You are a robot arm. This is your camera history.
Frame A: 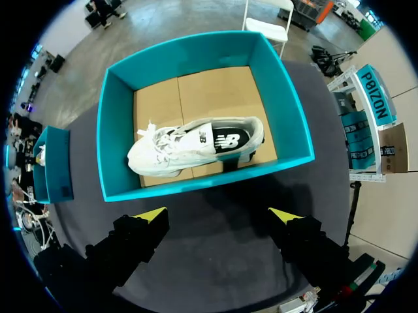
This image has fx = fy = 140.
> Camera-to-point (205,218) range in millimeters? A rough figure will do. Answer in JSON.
{"answer_mm": 317}
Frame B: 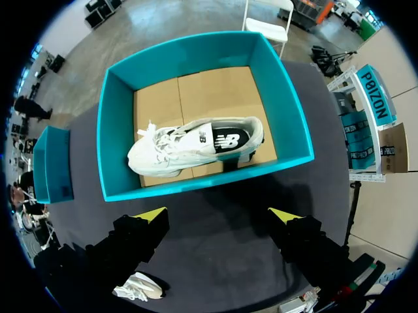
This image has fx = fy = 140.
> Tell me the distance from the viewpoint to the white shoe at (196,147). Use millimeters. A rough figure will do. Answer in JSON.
{"answer_mm": 217}
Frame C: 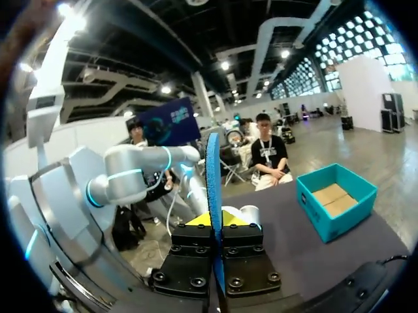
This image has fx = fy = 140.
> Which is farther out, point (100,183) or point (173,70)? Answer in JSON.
{"answer": "point (173,70)"}
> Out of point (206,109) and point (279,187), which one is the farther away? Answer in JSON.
{"answer": "point (206,109)"}
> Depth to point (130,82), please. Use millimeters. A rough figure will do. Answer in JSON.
{"answer_mm": 3922}
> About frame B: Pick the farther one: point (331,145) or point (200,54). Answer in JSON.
{"answer": "point (331,145)"}
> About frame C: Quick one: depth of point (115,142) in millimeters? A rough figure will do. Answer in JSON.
{"answer_mm": 2597}
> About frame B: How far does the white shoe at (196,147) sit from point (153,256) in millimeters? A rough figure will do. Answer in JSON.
{"answer_mm": 364}
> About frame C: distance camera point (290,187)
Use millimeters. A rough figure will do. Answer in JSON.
{"answer_mm": 816}
